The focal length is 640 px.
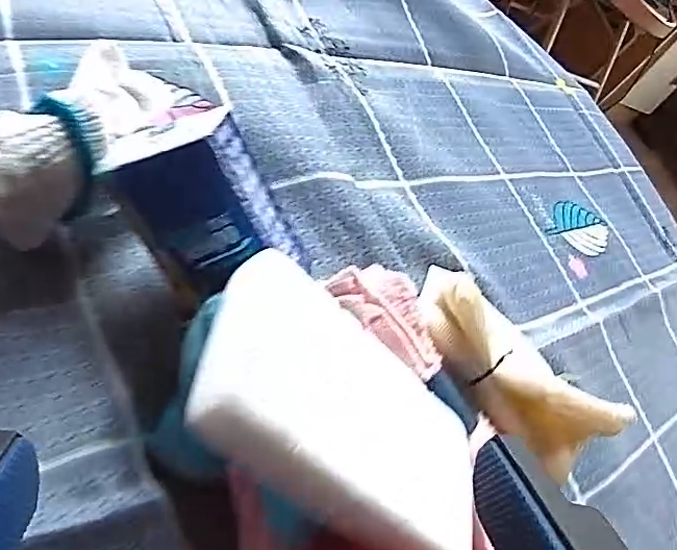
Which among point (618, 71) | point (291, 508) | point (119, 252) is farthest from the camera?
point (618, 71)

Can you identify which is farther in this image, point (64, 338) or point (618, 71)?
point (618, 71)

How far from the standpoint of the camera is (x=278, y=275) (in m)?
0.167

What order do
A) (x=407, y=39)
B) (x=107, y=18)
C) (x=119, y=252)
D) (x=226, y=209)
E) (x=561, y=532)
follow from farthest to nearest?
(x=407, y=39), (x=107, y=18), (x=119, y=252), (x=226, y=209), (x=561, y=532)

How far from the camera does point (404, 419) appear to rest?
7.06 inches

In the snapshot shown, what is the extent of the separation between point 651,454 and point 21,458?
0.381 meters

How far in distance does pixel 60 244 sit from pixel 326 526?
15.7 cm

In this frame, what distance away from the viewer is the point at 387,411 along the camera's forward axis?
17.4 cm

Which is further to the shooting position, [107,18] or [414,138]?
[414,138]

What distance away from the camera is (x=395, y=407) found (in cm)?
17.8

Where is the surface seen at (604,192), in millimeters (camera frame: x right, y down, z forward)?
(236, -71, 528)

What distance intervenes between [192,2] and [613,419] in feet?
1.090

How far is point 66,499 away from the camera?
18.7 centimetres

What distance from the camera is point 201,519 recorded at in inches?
8.20

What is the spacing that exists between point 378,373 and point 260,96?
8.37 inches

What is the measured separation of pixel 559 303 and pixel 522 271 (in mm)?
34

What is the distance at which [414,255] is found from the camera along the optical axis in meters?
0.345

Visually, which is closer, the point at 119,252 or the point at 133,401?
the point at 133,401

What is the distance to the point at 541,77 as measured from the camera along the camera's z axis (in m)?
0.585

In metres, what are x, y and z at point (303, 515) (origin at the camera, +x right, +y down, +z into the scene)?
(-0.008, 0.064, 0.163)

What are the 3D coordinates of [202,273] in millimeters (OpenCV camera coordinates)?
(-49, 0, 228)

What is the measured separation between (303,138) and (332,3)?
16.3cm

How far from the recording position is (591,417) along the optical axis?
0.252 meters
